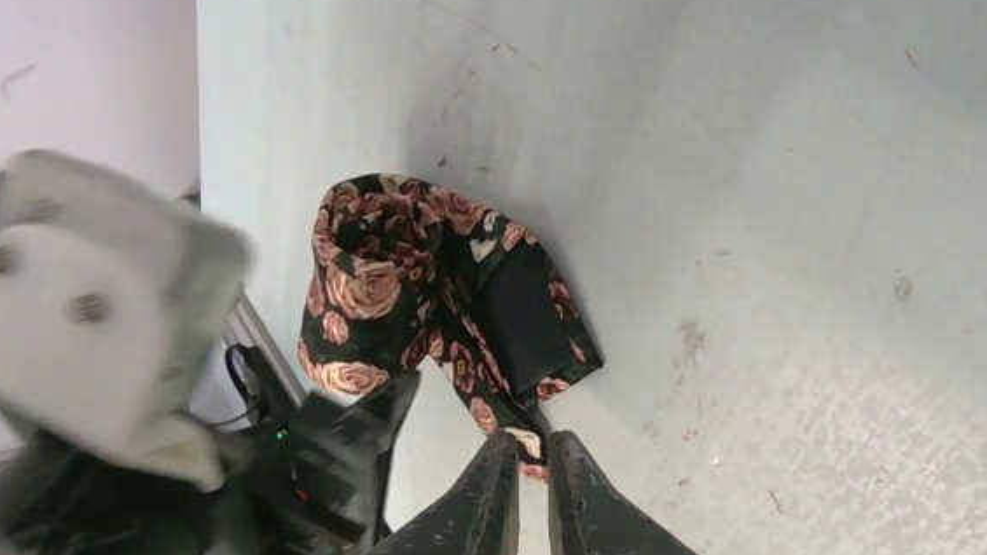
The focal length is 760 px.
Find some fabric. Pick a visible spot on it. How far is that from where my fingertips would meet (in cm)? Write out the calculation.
Where the fingertips would meet: at (530, 442), depth ≈ 14.9 cm
Fabric: at (400, 308), depth ≈ 30.4 cm
Forward = object depth - fingertip depth = 30.4 - 14.9 = 15.5 cm
Right of the fingertips ≈ -5.3 cm
Down from the fingertips ≈ -3.6 cm
Distance = √(forward² + right² + down²) = √(15.5² + (-5.3)² + (-3.6)²) = 16.8 cm
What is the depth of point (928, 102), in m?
0.17
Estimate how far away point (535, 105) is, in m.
0.28
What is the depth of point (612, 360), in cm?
27.4
